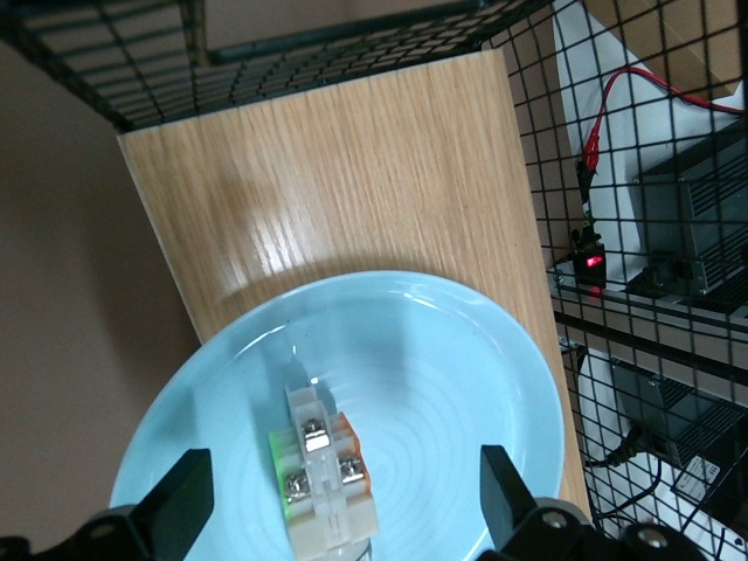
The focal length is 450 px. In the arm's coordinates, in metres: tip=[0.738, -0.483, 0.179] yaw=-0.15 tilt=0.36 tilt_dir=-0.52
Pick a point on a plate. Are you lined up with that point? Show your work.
Plate: at (468, 373)
Where the gripper would land: (349, 456)
Error right in the picture ≈ 0.063 m
Error up in the picture ≈ 0.013 m
Picture right, in the arm's axes = (cos(yaw), sin(yaw)) = (cos(-0.15), sin(-0.15)) = (0.989, -0.149)
Picture up, in the arm's axes = (-sin(yaw), cos(yaw)) = (0.149, 0.989)
Move = error right × picture right + error up × picture up = 0.063 × (0.989, -0.149) + 0.013 × (0.149, 0.989) = (0.064, 0.003) m
New position = tip + move = (0.738, -0.483) + (0.064, 0.003) = (0.802, -0.480) m
Length of the move = √(0.064² + 0.003²) = 0.064 m
Lined up (within 0.02 m)? 0.064 ≥ 0.02, so no
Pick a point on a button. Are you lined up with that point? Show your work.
Button: at (321, 468)
Where the gripper would land: (349, 456)
Error right in the picture ≈ -0.011 m
Error up in the picture ≈ 0.001 m
Picture right, in the arm's axes = (cos(yaw), sin(yaw)) = (cos(-0.15), sin(-0.15)) = (0.989, -0.149)
Picture up, in the arm's axes = (-sin(yaw), cos(yaw)) = (0.149, 0.989)
Move = error right × picture right + error up × picture up = -0.011 × (0.989, -0.149) + 0.001 × (0.149, 0.989) = (-0.011, 0.003) m
New position = tip + move = (0.738, -0.483) + (-0.011, 0.003) = (0.727, -0.480) m
Length of the move = √((-0.011)² + 0.003²) = 0.011 m
Lined up (within 0.02 m)? 0.011 < 0.02, so yes
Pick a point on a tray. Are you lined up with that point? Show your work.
Tray: at (444, 386)
Where the gripper would land: (349, 456)
Error right in the picture ≈ 0.053 m
Error up in the picture ≈ 0.007 m
Picture right, in the arm's axes = (cos(yaw), sin(yaw)) = (cos(-0.15), sin(-0.15)) = (0.989, -0.149)
Picture up, in the arm's axes = (-sin(yaw), cos(yaw)) = (0.149, 0.989)
Move = error right × picture right + error up × picture up = 0.053 × (0.989, -0.149) + 0.007 × (0.149, 0.989) = (0.053, -0.001) m
New position = tip + move = (0.738, -0.483) + (0.053, -0.001) = (0.791, -0.484) m
Length of the move = √(0.053² + (-0.001)²) = 0.053 m
Lined up (within 0.02 m)? 0.053 ≥ 0.02, so no
